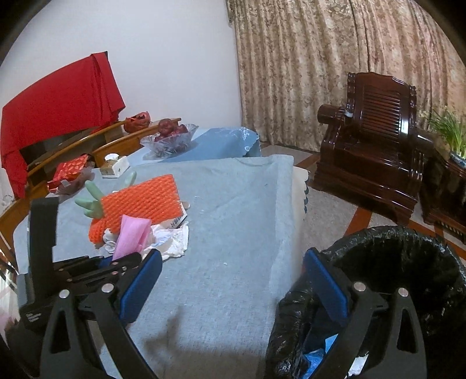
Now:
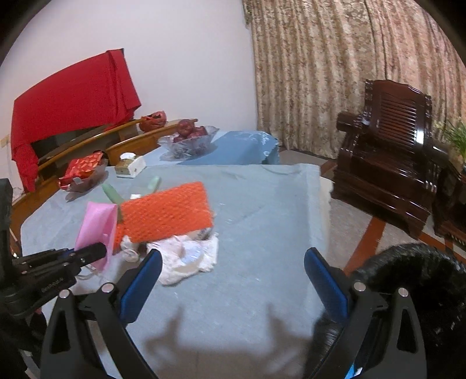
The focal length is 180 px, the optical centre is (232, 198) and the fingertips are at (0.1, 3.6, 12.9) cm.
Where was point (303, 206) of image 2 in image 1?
[273, 194]
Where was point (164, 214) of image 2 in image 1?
[138, 206]
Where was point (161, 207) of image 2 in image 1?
[136, 199]
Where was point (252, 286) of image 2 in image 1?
[221, 270]
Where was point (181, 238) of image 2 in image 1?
[154, 228]
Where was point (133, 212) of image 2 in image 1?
[112, 205]
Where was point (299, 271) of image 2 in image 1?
[265, 256]
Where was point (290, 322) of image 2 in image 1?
[255, 304]
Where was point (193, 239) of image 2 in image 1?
[166, 228]
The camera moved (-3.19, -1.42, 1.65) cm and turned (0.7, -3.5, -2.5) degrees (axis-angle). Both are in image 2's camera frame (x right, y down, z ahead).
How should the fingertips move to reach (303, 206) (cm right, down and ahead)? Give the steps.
In image 1: (273, 194)
Lens distortion: too large to triangulate
Estimated depth ≈ 29.2 cm
Right of the camera ≈ 12.2 cm
Down from the camera ≈ 1.4 cm
From the fingertips = (right, down, depth) − fingertips = (12.2, 1.4, 29.2) − (0.1, 3.6, 12.9) = (12.1, -2.2, 16.3) cm
Between the fingers? no
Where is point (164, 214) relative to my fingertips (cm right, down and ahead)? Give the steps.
In image 1: (138, 206)
Lens distortion: too large to triangulate
Estimated depth ≈ 23.6 cm
Right of the camera ≈ -9.6 cm
Down from the camera ≈ 2.2 cm
From the fingertips = (right, down, depth) − fingertips = (-9.6, 2.2, 23.6) − (0.1, 3.6, 12.9) = (-9.7, -1.4, 10.7) cm
Between the fingers? no
